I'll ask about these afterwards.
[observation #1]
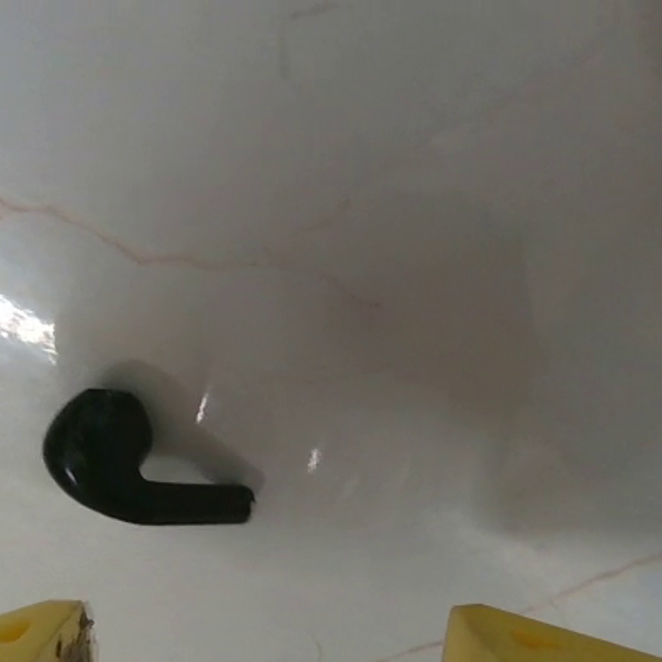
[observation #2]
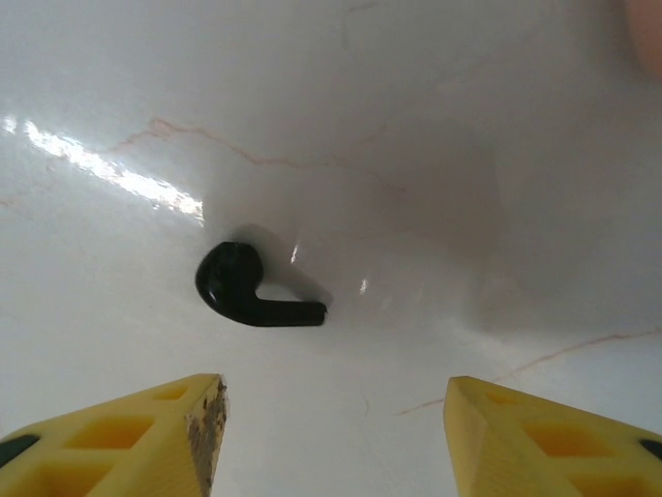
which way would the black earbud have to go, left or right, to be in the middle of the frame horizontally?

right

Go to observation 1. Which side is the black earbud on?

left

